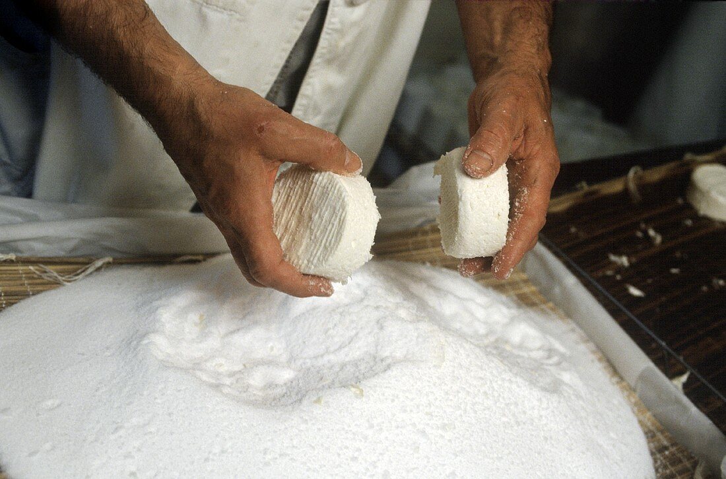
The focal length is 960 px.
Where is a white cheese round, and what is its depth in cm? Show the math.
Pixel: (325, 220)
Endpoints: (290, 168), (355, 268)
Apparent span = √((355 - 290)² + (268 - 168)²) = 119 px
True span ≈ 6.5 cm
Distance = focal length · true span / apparent span = 960 · 6.5 / 119 = 52.4 cm
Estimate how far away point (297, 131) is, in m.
0.489
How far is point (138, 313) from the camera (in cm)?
56.5
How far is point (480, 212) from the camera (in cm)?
53.4
